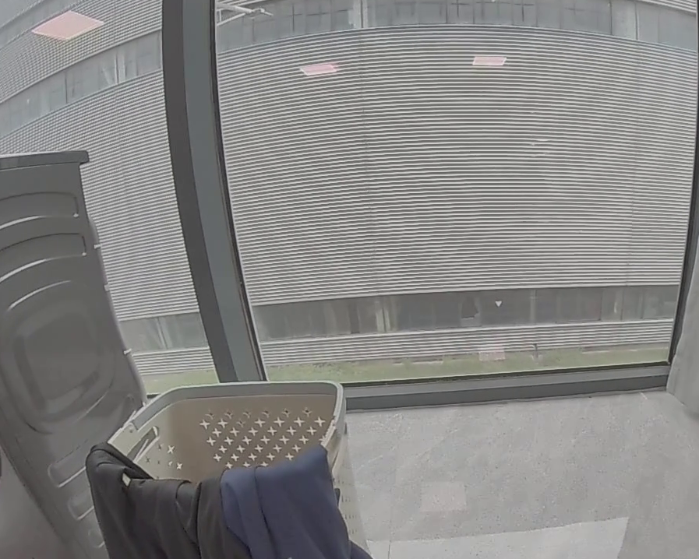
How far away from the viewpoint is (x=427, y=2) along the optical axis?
103.5 centimetres

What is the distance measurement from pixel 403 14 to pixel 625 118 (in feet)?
2.27

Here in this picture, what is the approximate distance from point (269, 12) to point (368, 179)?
1.873ft

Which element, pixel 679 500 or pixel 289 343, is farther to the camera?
pixel 289 343

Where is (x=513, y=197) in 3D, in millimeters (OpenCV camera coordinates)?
(455, -251, 1111)

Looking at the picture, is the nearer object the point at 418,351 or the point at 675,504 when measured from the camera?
the point at 675,504

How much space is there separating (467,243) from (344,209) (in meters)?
0.37

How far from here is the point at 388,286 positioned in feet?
4.05

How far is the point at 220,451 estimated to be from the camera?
77.8cm

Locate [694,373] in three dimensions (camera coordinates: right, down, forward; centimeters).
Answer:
(95.5, 23.0, 84.4)

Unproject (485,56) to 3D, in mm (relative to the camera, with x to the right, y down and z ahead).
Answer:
(337, -633, 1041)

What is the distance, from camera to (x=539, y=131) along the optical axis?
1.06 m

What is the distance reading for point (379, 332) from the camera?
4.180ft

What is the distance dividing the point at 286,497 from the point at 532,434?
2.560ft

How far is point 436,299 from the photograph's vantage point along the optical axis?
1217 mm

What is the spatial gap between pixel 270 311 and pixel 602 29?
1302 millimetres

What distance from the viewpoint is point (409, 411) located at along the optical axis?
3.901ft

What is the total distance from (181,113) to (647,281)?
1.44 metres

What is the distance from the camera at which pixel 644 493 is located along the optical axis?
0.65 metres

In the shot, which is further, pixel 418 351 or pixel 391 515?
pixel 418 351

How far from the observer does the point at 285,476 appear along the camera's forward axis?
46.1 cm
